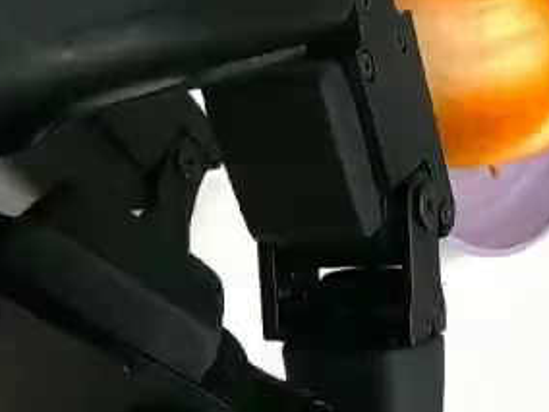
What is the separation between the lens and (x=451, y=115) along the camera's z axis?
0.706 ft

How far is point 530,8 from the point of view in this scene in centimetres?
21.7

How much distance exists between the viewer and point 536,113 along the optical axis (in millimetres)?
221

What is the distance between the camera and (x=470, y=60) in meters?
0.21

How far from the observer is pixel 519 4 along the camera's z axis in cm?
21.5
